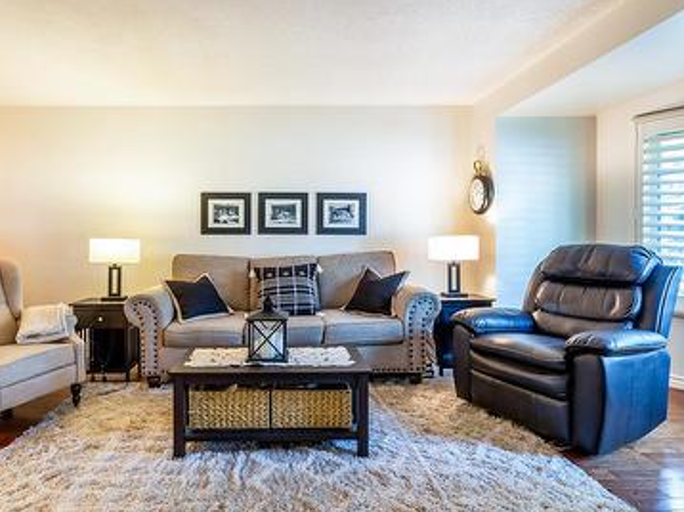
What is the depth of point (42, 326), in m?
3.336
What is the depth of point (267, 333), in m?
2.703
